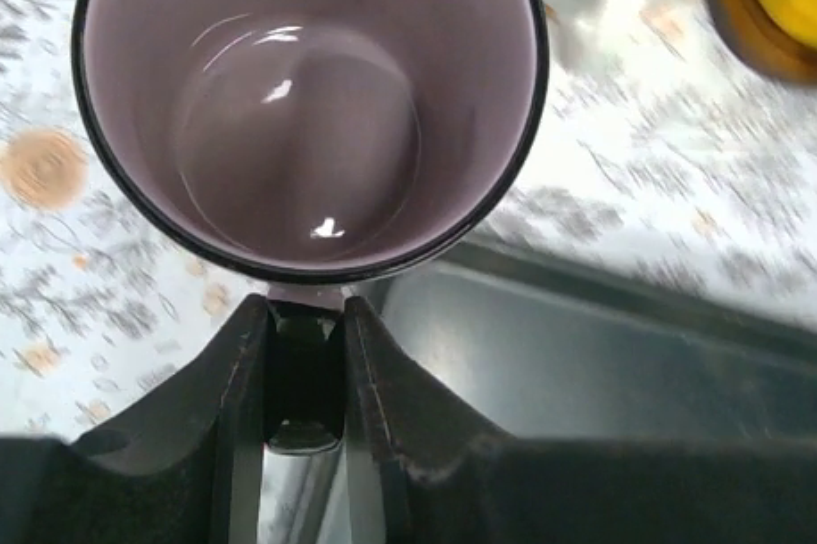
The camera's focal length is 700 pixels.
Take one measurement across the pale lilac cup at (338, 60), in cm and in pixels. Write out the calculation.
Actual size: about 8.5 cm
Opposite edges: (79, 0), (541, 108)
Size in pixels = sqrt((541 - 79)^2 + (108 - 0)^2) = 474 px
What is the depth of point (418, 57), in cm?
16.8
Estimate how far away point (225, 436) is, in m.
0.078
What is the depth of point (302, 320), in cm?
13.4
